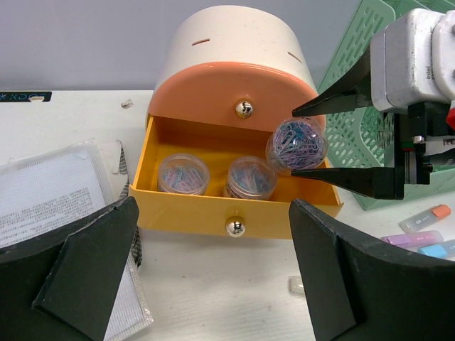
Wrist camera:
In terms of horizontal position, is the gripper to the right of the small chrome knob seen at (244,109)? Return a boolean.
false
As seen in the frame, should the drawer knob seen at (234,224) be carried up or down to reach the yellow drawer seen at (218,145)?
up
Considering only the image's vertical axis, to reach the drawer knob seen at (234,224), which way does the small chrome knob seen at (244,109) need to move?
down
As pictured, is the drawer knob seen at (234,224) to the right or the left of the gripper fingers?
right
